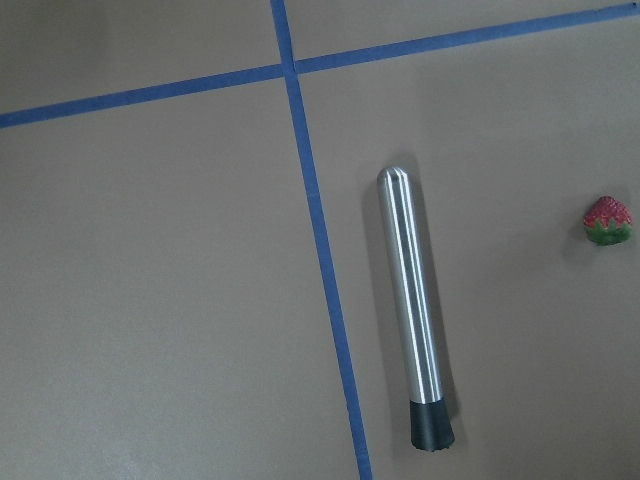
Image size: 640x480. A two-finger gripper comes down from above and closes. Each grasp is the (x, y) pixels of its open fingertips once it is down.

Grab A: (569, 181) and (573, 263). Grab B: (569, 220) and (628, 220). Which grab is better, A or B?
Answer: B

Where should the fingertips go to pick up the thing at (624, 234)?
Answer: [[566, 237], [633, 206]]

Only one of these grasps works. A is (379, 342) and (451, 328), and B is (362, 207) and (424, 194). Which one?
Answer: A

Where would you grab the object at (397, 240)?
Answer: [[380, 312], [441, 300]]

